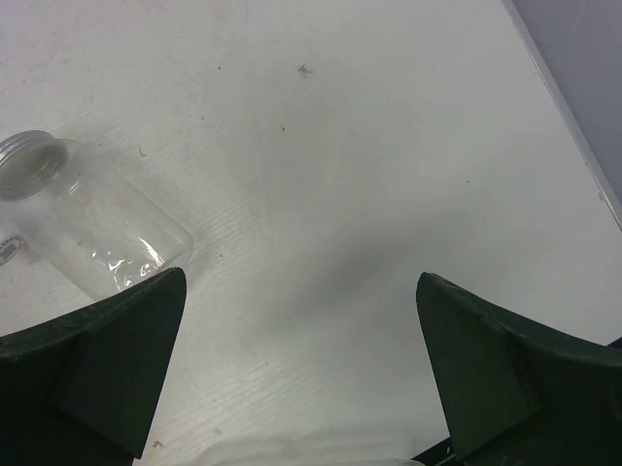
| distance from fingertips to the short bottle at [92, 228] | 8in. |
